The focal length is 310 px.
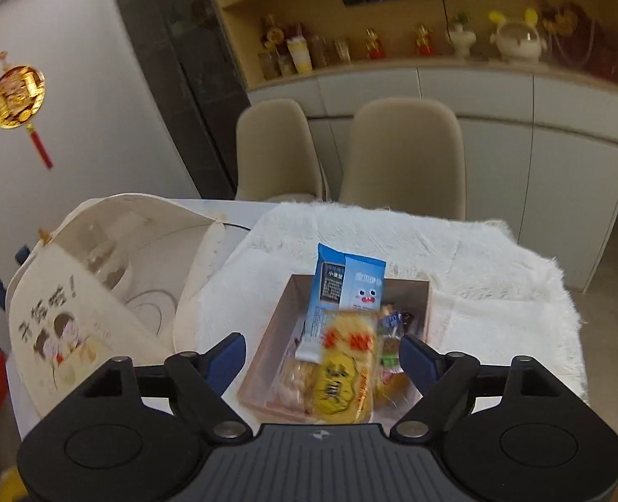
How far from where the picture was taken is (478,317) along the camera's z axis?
37.2cm

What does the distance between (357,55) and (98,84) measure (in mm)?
1442

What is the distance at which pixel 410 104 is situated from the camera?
2.724ft

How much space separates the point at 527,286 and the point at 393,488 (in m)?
0.46

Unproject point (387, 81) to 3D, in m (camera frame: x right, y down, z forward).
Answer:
(0.290, -0.651, 1.025)

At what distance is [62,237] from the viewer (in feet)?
1.77

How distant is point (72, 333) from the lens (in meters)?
0.42

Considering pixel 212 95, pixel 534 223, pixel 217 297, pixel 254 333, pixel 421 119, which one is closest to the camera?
pixel 254 333

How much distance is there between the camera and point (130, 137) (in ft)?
5.14

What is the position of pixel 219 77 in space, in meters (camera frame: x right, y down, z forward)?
(-0.475, -0.917, 1.397)

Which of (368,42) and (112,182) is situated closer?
(368,42)

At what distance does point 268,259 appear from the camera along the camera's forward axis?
585 mm

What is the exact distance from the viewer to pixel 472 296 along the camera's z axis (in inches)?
15.74

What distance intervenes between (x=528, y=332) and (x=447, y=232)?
23.6 centimetres

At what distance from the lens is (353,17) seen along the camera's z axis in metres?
1.09

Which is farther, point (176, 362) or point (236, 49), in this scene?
point (236, 49)

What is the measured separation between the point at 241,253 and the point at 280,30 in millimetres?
1262

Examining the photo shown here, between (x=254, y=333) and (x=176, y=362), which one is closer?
(x=176, y=362)

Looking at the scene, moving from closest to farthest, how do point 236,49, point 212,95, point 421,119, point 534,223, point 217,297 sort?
point 217,297
point 421,119
point 534,223
point 236,49
point 212,95

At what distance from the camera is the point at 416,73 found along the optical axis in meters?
0.95

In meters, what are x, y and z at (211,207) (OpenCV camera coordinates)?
(-0.268, -0.121, 0.819)

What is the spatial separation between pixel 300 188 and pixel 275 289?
2.938 ft

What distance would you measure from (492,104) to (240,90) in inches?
45.51
